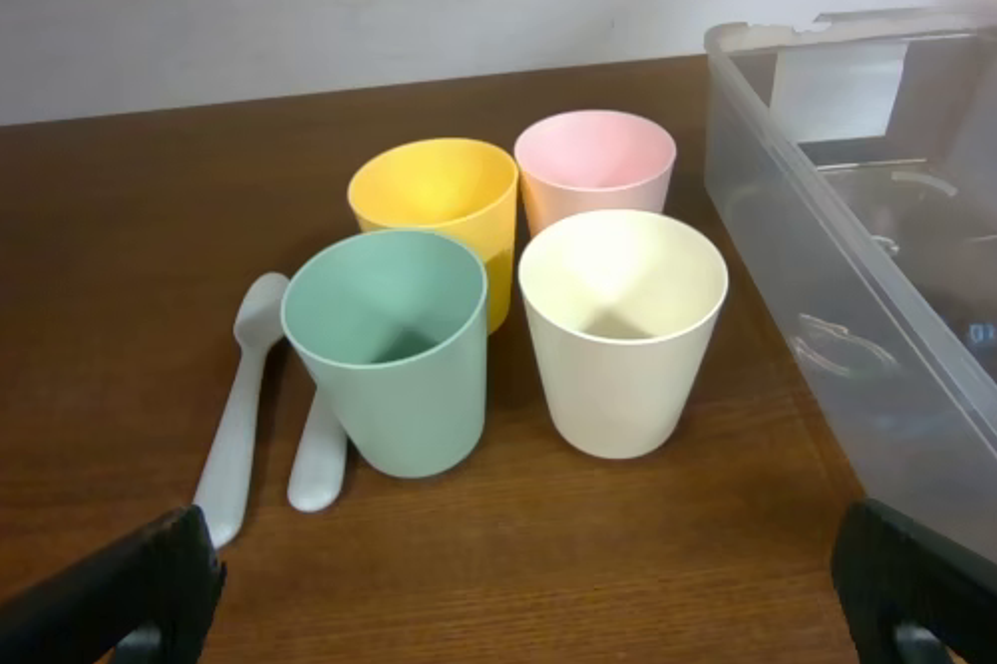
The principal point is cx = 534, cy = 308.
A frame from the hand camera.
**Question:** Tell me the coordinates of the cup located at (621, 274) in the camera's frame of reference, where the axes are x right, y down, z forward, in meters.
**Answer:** [0.038, -0.015, 0.277]

